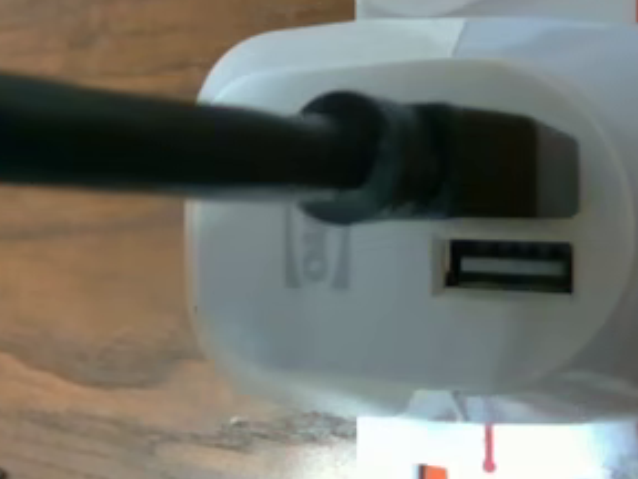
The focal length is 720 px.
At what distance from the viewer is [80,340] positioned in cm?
18.2

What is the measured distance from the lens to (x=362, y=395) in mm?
88

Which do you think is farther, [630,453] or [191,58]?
[191,58]

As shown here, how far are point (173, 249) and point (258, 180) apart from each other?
0.439 ft

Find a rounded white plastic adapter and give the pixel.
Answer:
(466, 233)

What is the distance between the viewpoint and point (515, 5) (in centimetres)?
10.5

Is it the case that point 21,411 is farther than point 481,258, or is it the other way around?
point 21,411

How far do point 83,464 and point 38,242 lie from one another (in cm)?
5.8

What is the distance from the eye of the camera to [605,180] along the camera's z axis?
0.236 ft

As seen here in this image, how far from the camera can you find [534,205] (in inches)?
2.23

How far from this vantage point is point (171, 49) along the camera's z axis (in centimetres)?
16.4

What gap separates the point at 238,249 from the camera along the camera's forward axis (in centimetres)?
9.1

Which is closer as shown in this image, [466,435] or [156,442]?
[466,435]

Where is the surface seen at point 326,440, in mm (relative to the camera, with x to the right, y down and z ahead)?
(1, 42, 154)

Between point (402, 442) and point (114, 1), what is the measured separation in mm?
122

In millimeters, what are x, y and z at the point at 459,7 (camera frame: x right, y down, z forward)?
(21, -35, 107)

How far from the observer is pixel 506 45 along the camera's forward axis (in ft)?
0.253

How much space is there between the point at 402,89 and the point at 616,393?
0.039 meters
